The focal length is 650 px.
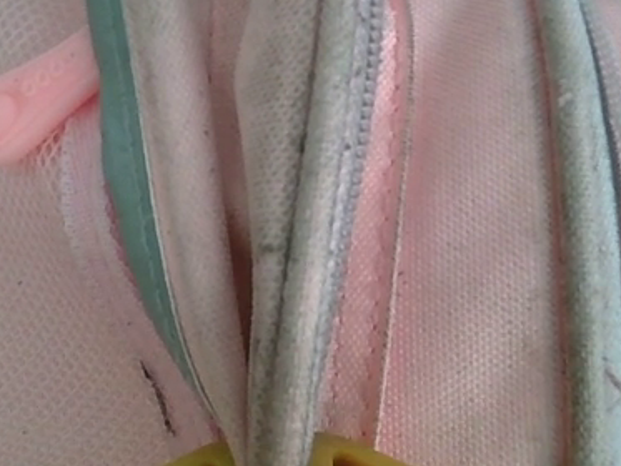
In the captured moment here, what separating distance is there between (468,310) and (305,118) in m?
0.05

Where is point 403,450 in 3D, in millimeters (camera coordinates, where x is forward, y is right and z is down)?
(103, 14, 34)

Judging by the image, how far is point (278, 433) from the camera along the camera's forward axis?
74mm

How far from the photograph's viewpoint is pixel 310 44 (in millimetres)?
84

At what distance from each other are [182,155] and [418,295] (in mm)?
46

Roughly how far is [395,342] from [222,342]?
0.03 m

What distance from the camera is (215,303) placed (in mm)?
87

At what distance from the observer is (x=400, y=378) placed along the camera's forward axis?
10.6cm

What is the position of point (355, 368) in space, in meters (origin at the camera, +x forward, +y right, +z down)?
(0.103, 0.007, 0.021)

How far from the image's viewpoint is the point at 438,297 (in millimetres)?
110

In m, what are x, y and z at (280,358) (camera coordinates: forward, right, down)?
(0.076, -0.004, 0.015)

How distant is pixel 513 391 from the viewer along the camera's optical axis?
106mm

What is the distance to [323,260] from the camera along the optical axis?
7.9 centimetres

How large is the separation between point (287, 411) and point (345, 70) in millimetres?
43

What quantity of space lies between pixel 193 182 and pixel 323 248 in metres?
0.02

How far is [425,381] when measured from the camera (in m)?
0.11

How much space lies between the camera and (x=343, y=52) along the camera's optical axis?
0.273 ft
